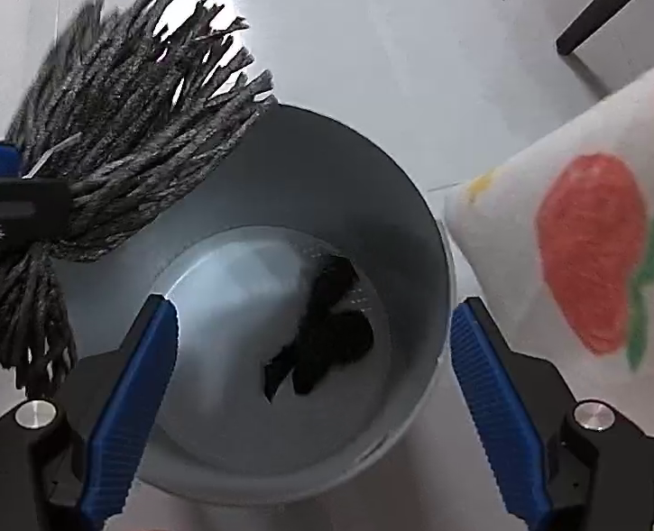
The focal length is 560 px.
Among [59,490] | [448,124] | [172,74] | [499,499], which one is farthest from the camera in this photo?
[448,124]

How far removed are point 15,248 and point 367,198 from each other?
0.235 m

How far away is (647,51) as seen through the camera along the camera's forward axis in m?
0.688

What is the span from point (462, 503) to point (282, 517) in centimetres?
17.3

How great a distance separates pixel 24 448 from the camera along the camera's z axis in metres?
0.070

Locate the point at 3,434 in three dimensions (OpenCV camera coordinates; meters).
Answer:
(-0.048, 0.028, 0.071)

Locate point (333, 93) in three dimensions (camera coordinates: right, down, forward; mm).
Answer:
(8, -200, 627)

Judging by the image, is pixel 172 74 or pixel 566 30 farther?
pixel 566 30

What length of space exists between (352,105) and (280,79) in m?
0.092

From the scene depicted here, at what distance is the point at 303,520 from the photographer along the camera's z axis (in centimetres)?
49.5

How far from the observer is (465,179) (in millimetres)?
605

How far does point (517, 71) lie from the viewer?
656 mm

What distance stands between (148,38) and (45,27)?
622mm

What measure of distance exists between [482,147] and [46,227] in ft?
1.820

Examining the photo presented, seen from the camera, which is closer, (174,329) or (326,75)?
(174,329)

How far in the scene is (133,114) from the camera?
0.533 ft

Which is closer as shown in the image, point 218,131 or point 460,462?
point 218,131

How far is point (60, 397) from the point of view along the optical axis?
85 mm

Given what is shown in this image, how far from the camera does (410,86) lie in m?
0.637

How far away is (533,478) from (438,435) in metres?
0.479

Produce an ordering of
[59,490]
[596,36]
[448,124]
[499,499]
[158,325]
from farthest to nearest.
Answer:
[596,36] > [448,124] > [499,499] > [158,325] > [59,490]

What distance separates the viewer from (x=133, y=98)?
0.162 meters

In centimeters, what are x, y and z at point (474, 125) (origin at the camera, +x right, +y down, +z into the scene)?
(17.7, -16.2, 62.8)
